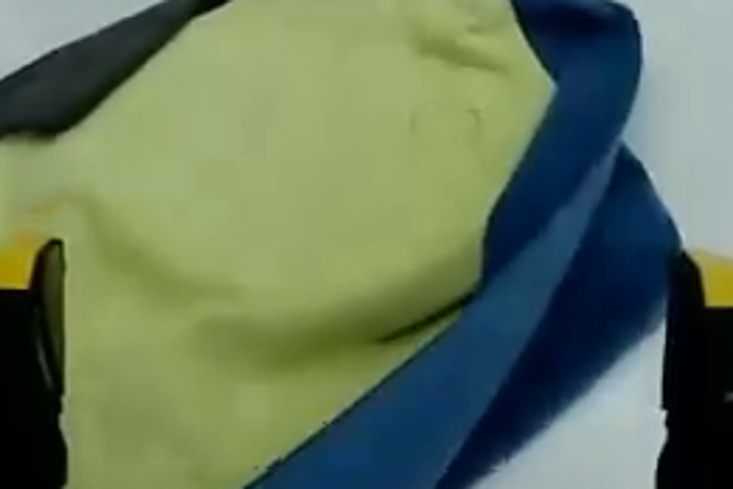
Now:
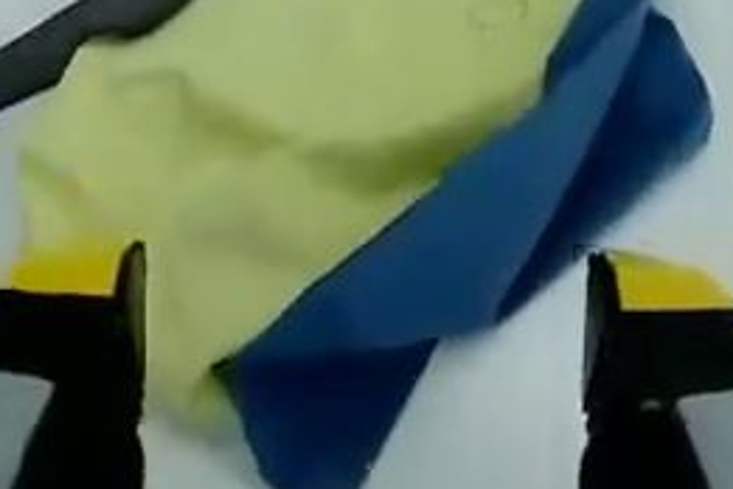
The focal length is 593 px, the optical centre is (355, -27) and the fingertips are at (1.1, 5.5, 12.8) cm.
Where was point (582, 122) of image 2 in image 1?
[536, 286]
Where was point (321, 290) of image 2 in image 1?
out of view
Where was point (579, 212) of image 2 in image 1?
[518, 407]
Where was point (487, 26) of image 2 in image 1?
[434, 143]
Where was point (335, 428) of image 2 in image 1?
out of view
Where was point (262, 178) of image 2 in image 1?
[177, 339]
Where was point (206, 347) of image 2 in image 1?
out of view
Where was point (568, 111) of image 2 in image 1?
[522, 267]
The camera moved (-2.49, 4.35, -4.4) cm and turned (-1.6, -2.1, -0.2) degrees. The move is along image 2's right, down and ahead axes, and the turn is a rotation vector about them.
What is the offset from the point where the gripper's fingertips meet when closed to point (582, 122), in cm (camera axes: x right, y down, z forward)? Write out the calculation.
Same point in image 1: (536, 286)
Lens distortion: too large to triangulate
Estimated depth: about 19.7 cm
Right of the camera: about 8.1 cm
Down from the camera: about 5.3 cm
Offset = (right, down, depth) - fingertips = (8.1, 5.3, 19.7) - (1.1, 5.5, 12.8) = (7.0, -0.2, 6.9) cm
Between the fingers? no
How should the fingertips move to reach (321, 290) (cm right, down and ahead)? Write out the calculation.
Same point in image 1: out of view, so can't triangulate
Estimated depth: about 14.3 cm
Right of the camera: about -0.9 cm
Down from the camera: about 8.5 cm
Offset = (right, down, depth) - fingertips = (-0.9, 8.5, 14.3) - (1.1, 5.5, 12.8) = (-2.0, 3.0, 1.5) cm
Between the fingers? no
